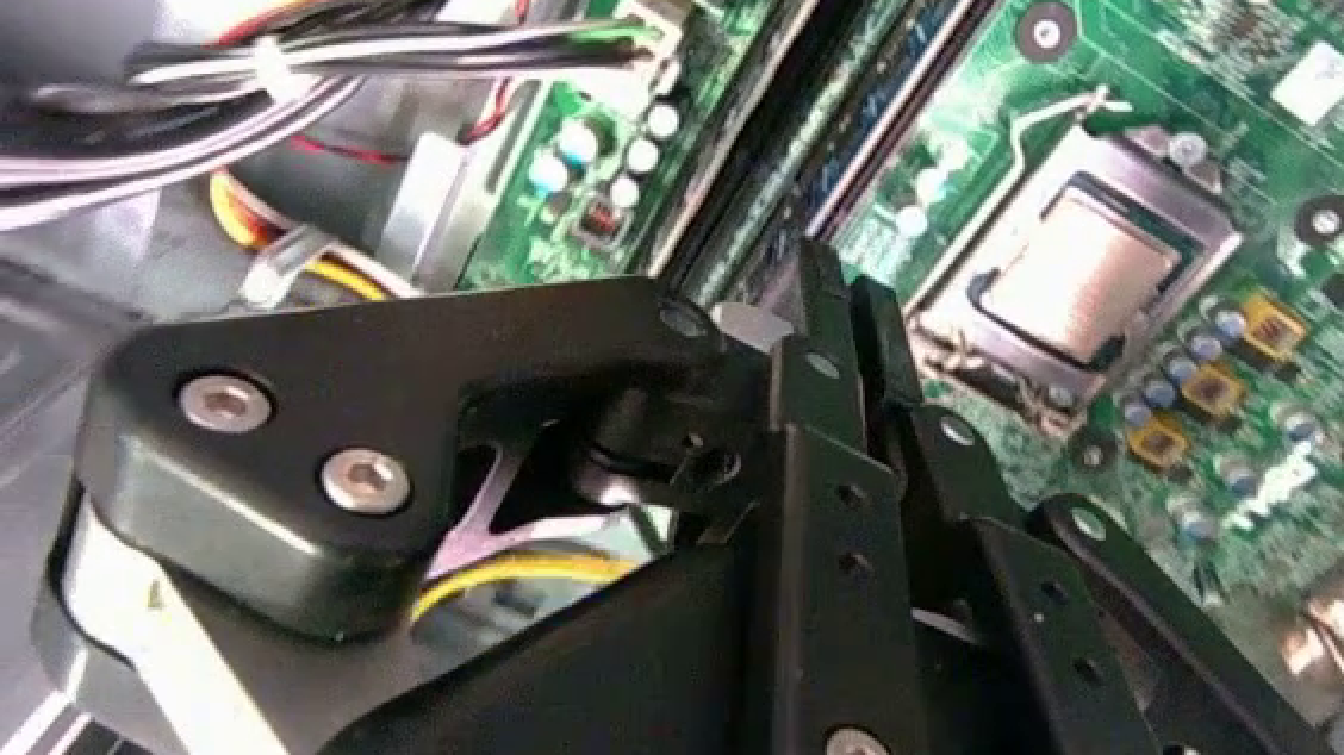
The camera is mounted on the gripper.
Question: How wide must the gripper open to fit around the processor socket at x=1083, y=258, in cm? Answer in a sentence.
Answer: I'd estimate 6.5 cm.

